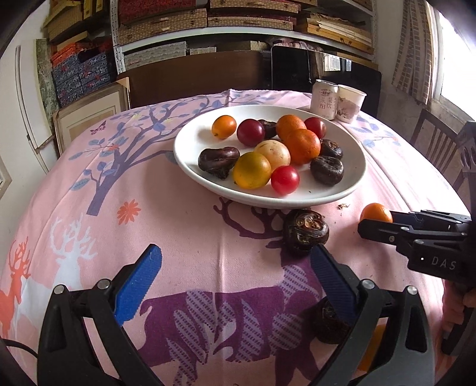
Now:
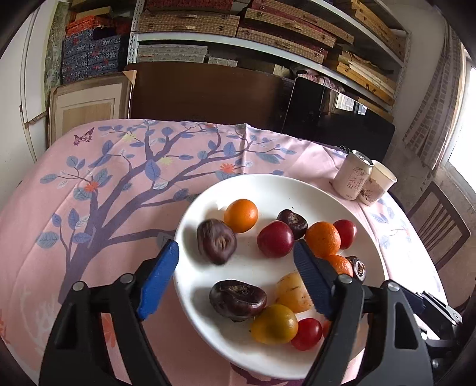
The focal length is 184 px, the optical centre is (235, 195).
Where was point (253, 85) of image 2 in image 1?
[235, 63]
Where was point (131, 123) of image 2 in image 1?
[136, 109]
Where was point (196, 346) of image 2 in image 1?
[193, 207]
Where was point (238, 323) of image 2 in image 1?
[225, 179]
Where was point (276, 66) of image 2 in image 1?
[251, 42]
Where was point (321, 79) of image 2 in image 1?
[297, 44]
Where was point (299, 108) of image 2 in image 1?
[282, 73]
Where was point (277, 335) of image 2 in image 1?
[252, 171]
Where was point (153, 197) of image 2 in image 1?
[161, 137]
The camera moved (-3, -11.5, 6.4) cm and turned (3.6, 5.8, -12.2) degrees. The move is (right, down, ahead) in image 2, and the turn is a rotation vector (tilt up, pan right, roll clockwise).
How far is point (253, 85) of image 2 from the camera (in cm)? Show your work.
Match in image 1: (235, 63)
Lens distortion: too large to triangulate
Estimated depth ≈ 86.4 cm
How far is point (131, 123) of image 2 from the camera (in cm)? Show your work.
Match in image 1: (136, 109)
Lens distortion: too large to triangulate
Estimated depth ≈ 36.3 cm
